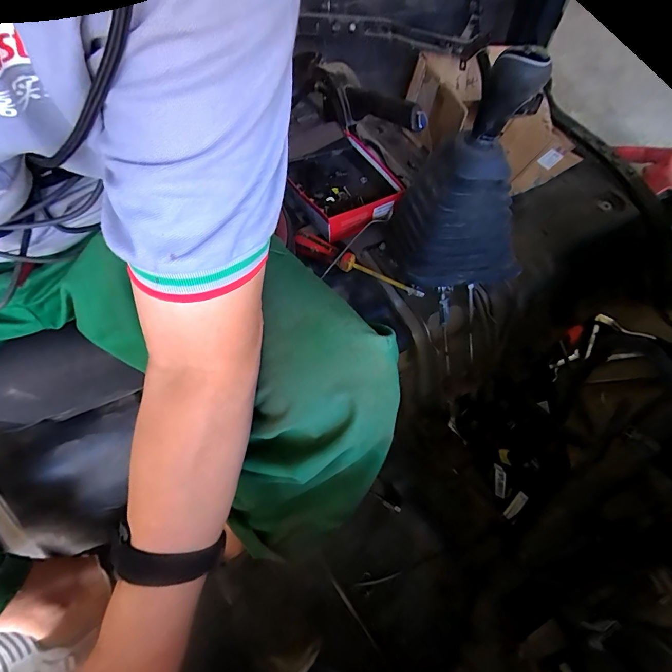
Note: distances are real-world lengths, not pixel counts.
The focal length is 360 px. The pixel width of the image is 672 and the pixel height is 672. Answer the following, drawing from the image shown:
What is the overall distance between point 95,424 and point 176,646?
34.8cm

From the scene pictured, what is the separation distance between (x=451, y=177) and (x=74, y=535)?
2.290 feet

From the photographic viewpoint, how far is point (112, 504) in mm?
513

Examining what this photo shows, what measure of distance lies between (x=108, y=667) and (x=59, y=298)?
12.41 inches

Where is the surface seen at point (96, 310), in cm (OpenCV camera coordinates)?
(-22.8, -2.5, 34.4)

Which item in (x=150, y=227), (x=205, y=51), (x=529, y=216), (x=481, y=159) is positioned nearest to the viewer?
(x=205, y=51)

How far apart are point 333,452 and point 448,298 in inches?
12.34

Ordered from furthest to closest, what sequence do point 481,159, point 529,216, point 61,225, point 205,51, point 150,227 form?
point 529,216
point 481,159
point 61,225
point 150,227
point 205,51

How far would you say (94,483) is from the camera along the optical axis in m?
0.491

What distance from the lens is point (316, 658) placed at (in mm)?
493

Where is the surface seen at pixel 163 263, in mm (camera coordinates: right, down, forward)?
(-85, -36, 179)

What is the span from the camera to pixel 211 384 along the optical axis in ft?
0.745

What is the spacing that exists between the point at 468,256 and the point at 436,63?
0.688m

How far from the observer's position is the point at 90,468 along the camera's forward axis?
0.488 m

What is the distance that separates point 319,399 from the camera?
0.237 meters

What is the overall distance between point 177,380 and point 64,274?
0.208 m

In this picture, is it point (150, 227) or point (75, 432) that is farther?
point (75, 432)

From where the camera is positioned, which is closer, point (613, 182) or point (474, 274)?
point (474, 274)

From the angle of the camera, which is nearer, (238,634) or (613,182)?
(238,634)

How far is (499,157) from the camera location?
1.378 ft

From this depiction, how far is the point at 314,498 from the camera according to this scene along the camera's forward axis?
337mm

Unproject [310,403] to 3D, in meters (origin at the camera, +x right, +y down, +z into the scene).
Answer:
(-0.017, 0.045, 0.238)

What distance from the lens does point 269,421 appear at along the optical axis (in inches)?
10.27
